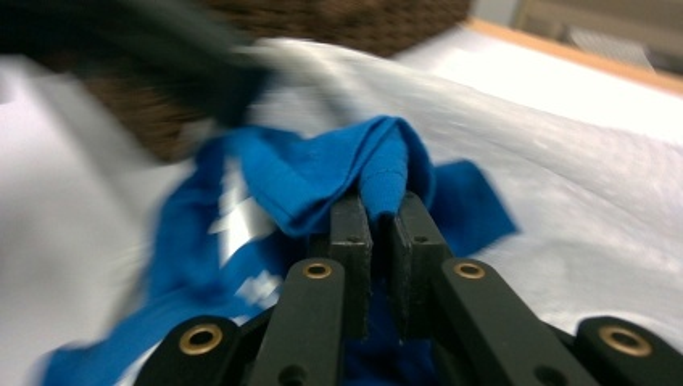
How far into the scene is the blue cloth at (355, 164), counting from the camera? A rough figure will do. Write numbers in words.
ten centimetres
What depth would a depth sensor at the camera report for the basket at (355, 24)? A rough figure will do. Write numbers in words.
twenty-eight centimetres
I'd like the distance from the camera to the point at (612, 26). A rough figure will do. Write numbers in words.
one hundred twenty centimetres
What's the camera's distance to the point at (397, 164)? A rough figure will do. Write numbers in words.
ten centimetres
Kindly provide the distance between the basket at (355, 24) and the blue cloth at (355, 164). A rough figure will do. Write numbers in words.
twenty-two centimetres
